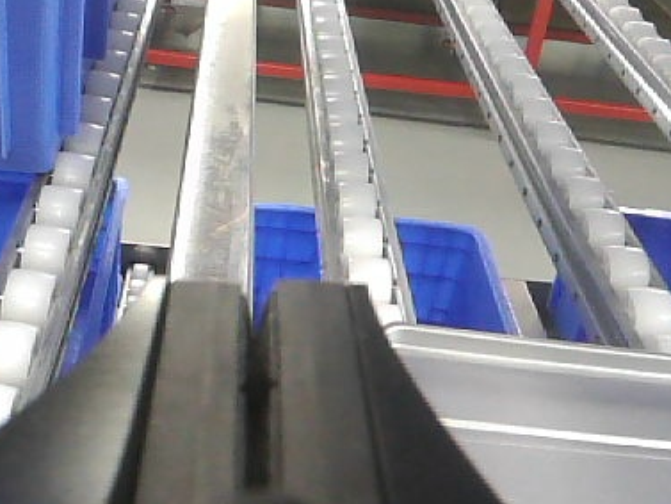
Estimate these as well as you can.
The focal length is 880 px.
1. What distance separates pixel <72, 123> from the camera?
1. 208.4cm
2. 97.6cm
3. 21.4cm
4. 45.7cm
4.
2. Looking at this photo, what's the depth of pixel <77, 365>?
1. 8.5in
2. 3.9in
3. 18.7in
2.
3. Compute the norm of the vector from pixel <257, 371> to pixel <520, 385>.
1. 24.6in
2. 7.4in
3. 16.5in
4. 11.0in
4.
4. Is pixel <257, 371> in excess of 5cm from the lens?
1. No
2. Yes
2.
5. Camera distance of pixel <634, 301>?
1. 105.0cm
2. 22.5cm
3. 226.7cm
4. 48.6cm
4.
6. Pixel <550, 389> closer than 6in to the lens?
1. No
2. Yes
1.
